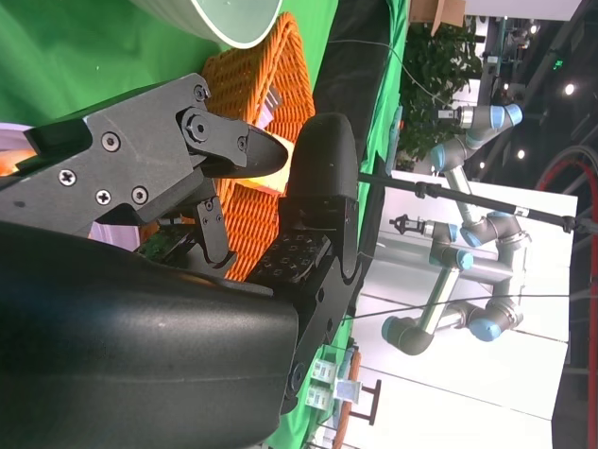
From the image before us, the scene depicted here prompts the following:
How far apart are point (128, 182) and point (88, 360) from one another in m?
0.052

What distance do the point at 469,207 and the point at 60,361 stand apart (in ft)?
5.874

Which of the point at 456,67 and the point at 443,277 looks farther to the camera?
the point at 456,67

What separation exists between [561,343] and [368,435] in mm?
1009

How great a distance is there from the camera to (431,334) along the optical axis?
54.79 inches

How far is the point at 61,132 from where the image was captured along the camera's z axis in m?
0.095

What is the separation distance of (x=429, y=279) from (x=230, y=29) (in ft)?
6.032

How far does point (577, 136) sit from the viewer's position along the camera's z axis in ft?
13.877

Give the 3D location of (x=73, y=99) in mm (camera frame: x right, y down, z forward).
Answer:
(-145, -80, 235)

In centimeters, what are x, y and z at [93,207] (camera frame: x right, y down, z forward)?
(-5.2, -0.4, 9.3)

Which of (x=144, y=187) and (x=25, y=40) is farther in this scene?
(x=25, y=40)

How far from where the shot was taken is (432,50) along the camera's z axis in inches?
160.78

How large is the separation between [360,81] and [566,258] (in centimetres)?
142.5

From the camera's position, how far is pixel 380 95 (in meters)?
1.071

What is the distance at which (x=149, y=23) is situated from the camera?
0.288m

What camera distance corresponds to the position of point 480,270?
5.219ft

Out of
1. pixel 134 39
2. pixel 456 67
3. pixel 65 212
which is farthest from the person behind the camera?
pixel 456 67

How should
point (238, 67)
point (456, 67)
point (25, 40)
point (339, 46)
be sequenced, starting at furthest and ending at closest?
1. point (456, 67)
2. point (339, 46)
3. point (238, 67)
4. point (25, 40)

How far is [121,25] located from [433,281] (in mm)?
1873

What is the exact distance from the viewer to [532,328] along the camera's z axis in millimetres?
1742

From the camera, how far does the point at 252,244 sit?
1.396ft

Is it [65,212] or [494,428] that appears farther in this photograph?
[494,428]

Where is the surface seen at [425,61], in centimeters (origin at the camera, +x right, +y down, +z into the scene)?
(142.7, -183.4, 409.7)
